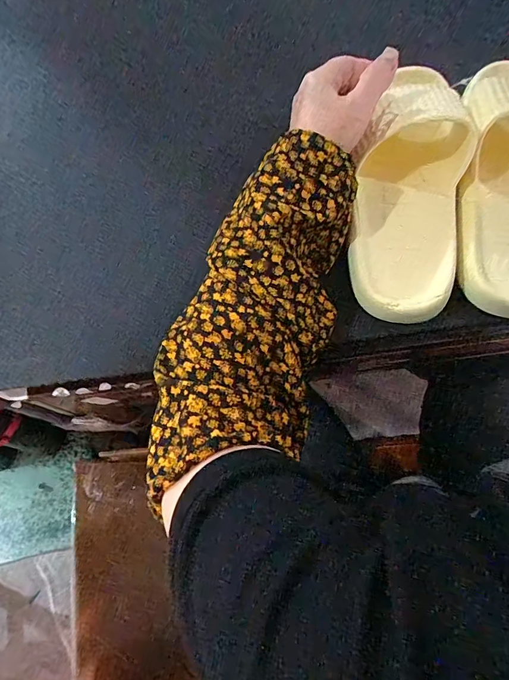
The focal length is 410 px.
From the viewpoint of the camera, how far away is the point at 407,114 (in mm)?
344

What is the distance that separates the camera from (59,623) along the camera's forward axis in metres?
0.981

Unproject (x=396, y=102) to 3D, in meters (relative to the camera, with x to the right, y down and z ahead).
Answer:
(0.125, -0.209, 0.364)

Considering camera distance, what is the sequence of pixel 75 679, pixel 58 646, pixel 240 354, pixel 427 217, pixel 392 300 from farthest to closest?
pixel 58 646 → pixel 75 679 → pixel 427 217 → pixel 392 300 → pixel 240 354

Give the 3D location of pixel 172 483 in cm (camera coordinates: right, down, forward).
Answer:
(-4.5, 8.0, 23.0)

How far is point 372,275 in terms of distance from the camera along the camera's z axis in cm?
34.1

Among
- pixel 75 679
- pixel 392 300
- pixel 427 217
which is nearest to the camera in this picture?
pixel 392 300

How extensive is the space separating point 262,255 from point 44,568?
1.048 meters

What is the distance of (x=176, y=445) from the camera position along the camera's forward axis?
0.249 m

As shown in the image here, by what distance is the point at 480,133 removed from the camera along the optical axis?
346mm

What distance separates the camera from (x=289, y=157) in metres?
0.315

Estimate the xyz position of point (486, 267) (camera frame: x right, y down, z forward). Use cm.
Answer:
(19.9, -6.2, 35.4)

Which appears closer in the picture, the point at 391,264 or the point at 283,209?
the point at 283,209

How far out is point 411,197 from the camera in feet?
1.218

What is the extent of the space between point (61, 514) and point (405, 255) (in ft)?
2.498

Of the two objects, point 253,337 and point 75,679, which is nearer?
point 253,337

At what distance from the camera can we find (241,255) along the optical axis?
0.303 meters

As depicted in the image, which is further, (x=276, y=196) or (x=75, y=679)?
(x=75, y=679)

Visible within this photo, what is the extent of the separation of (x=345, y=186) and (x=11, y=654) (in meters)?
1.233

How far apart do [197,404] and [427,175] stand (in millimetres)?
303

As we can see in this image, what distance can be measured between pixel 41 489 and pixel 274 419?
27.85 inches

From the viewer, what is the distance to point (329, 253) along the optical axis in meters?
0.350

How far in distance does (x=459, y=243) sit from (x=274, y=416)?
22.5 cm
